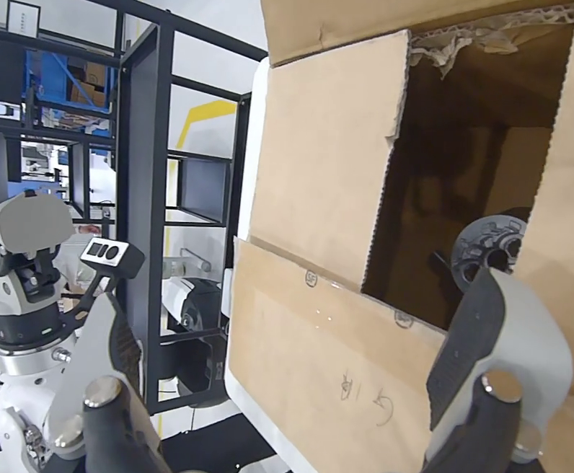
Input: Depth of the spot at pixel x=387, y=127 from the viewer? A rough figure will do.
Output: 163 mm
Input: Quick one: the spot at pixel x=453, y=365 or the spot at pixel x=255, y=263, which is farther out from the camera?
Output: the spot at pixel x=255, y=263
Input: I need to know which is nearer the camera, the spot at pixel x=32, y=248 or the spot at pixel x=276, y=138.
Output: the spot at pixel x=276, y=138
Input: What depth does the camera see the spot at pixel x=24, y=301 at? A rough figure will do.
Output: 312 mm
Input: how far the spot at pixel x=276, y=138 from the spot at pixel x=387, y=127
A rough figure will do.
Output: 90 mm
